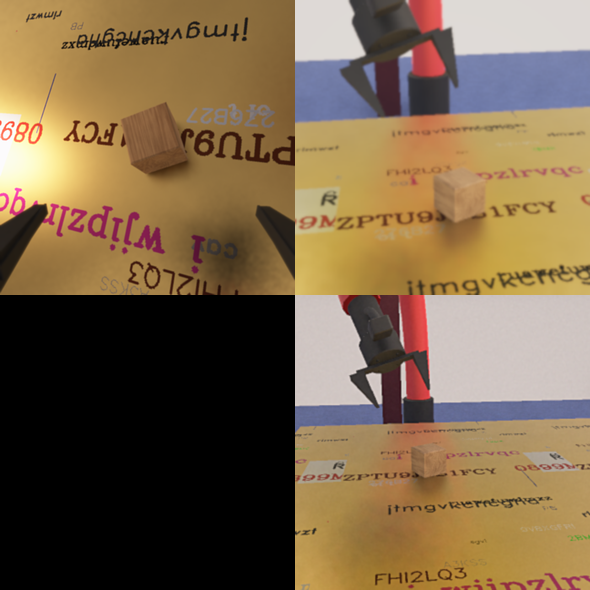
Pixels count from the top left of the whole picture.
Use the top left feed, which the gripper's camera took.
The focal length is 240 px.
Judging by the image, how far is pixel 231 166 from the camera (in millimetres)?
193

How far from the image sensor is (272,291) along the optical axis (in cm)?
16.1

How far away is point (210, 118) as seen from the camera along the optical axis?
8.25 inches

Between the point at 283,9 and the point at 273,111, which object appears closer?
the point at 273,111

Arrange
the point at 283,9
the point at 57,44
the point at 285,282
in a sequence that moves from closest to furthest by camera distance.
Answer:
the point at 285,282, the point at 283,9, the point at 57,44

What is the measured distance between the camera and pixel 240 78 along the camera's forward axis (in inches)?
8.36

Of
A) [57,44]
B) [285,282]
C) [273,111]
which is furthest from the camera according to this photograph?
[57,44]

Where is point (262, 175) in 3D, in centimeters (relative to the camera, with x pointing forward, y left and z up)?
(18.4, -8.8, -2.2)

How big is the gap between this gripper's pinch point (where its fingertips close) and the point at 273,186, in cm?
12.6

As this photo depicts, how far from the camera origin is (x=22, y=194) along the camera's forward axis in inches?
9.68

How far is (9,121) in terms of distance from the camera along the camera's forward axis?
283mm

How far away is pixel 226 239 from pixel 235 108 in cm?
10.7

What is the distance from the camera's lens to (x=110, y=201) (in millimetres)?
215

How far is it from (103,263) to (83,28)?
0.862 feet

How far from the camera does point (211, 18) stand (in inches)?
9.46

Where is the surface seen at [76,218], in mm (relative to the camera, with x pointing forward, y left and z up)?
(220, 66, -65)

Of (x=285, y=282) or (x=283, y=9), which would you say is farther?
(x=283, y=9)

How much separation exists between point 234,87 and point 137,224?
0.478 ft

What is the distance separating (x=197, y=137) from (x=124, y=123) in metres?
0.07

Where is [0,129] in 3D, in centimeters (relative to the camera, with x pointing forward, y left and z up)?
(28.3, 17.4, 2.2)

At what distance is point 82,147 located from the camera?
241 mm

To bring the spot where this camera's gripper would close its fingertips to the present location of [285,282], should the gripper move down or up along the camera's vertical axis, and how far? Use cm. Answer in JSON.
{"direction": "down", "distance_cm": 6.6}

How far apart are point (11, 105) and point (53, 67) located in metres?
0.07

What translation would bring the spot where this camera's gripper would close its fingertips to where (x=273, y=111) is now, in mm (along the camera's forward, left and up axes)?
(101, -102, 54)

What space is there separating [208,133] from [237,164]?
0.04 m

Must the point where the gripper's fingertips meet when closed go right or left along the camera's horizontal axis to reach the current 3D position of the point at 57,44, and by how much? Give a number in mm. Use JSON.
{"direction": "left", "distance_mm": 113}
